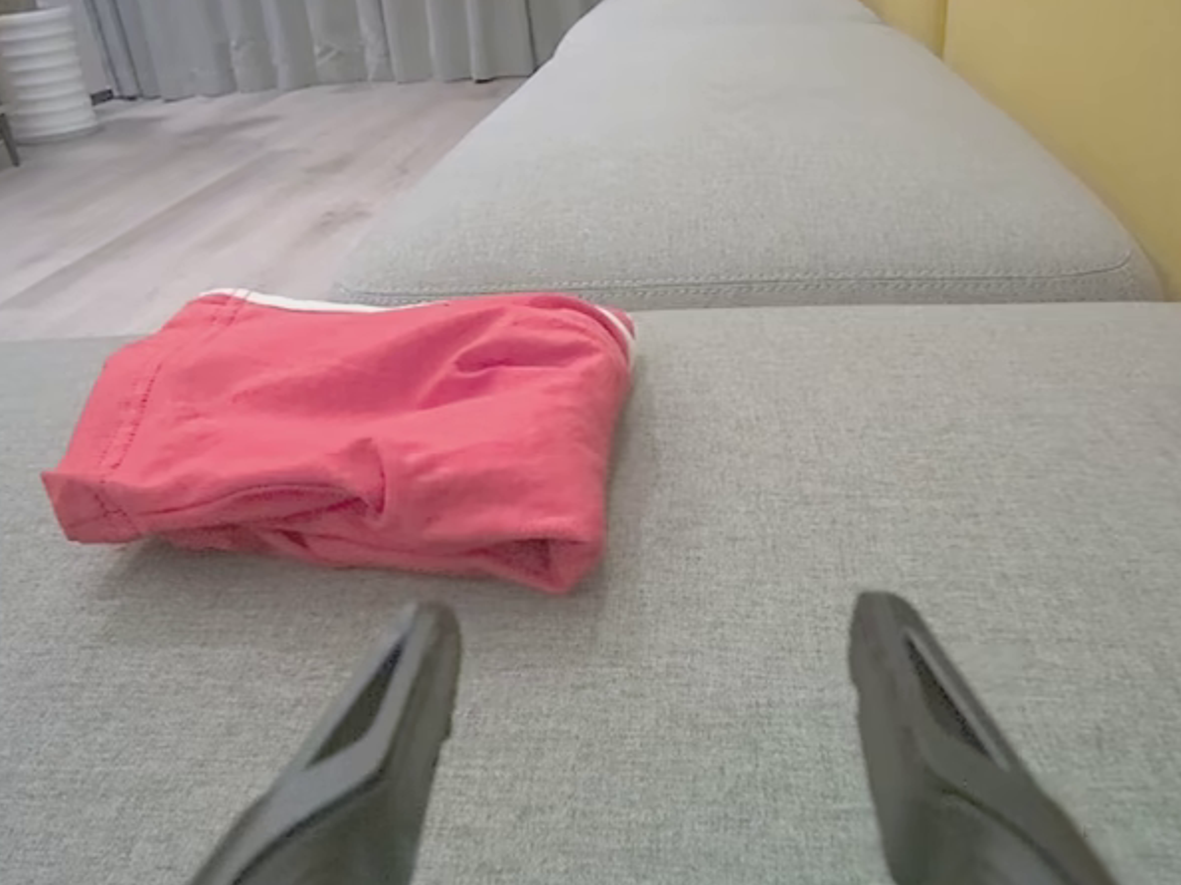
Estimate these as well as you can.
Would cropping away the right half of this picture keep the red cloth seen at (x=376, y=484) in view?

yes

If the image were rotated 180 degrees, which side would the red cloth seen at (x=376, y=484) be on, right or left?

right

